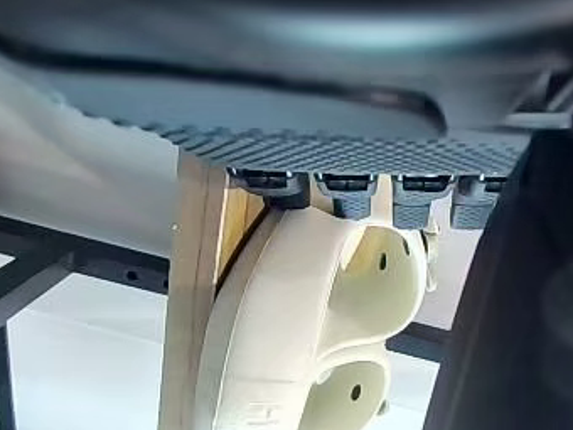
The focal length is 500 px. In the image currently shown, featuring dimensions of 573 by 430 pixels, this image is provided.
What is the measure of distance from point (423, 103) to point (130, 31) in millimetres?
28

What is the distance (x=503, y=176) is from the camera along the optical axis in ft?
0.228

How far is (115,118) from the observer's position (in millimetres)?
69

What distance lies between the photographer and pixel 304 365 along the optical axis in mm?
157

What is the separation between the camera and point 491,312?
56mm

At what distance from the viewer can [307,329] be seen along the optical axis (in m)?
0.153

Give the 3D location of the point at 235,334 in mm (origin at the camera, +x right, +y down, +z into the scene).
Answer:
(-14, 34, 144)

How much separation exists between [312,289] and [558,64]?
0.116 m

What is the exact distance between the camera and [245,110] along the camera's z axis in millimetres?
60

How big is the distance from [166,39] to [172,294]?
0.329ft

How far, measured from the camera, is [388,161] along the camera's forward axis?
7.6cm

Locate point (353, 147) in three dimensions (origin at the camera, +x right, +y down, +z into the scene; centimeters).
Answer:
(0.9, -0.9, 7.1)

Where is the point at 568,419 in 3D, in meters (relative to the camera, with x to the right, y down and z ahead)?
(0.030, 0.022, 0.047)

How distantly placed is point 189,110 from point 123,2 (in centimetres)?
1.4

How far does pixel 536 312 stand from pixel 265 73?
0.037 metres

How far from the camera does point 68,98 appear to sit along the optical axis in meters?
0.064

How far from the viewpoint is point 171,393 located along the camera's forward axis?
0.149 meters

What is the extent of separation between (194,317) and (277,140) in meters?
0.085
